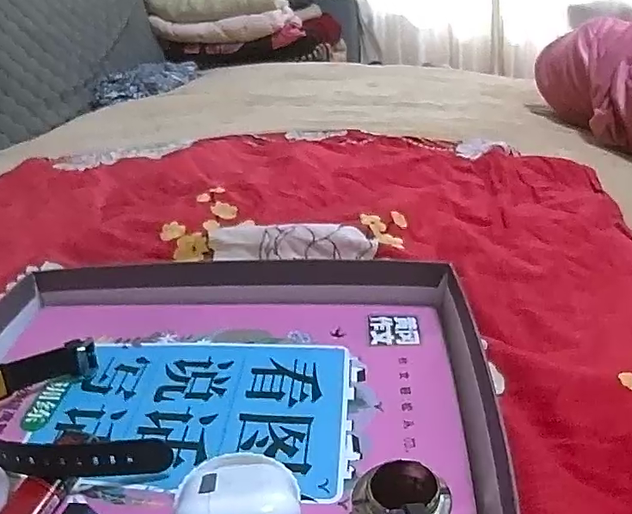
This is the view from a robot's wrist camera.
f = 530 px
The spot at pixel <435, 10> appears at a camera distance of 255.1 cm.
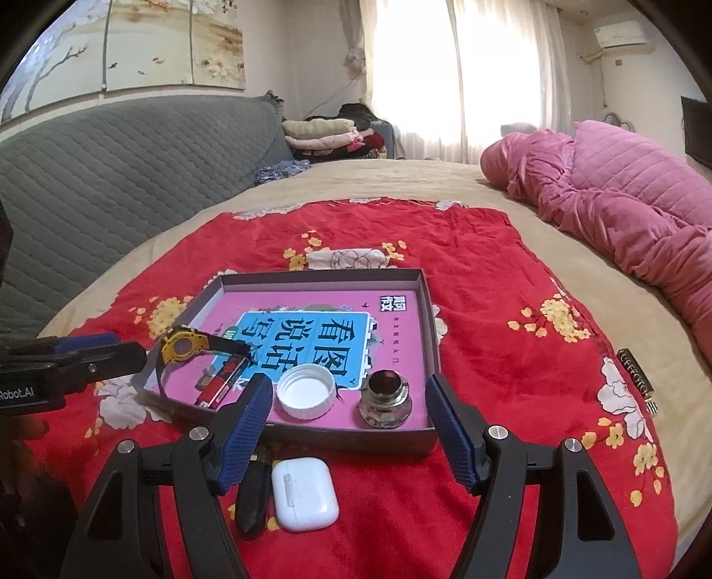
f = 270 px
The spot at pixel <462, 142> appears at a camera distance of 219.3 cm.
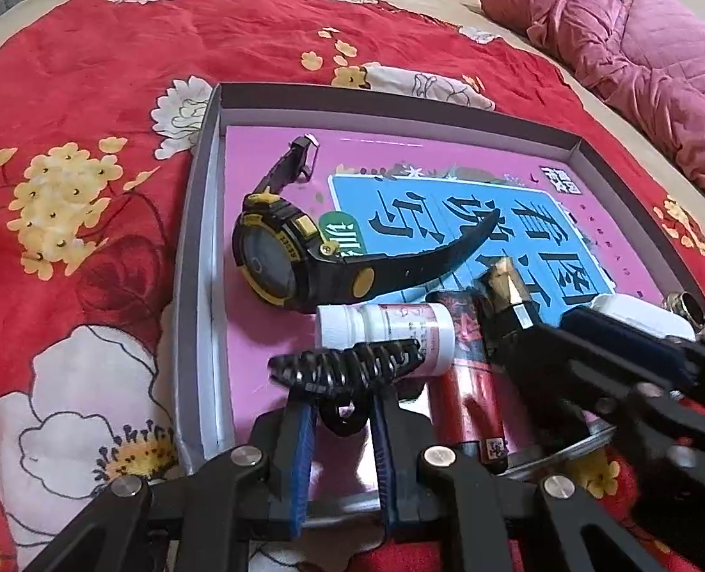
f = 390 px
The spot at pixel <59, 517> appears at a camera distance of 7.1 cm.
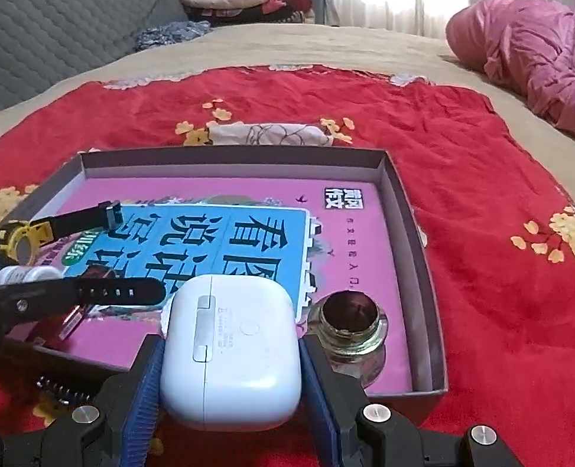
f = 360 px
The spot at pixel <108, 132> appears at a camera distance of 40.7 cm.
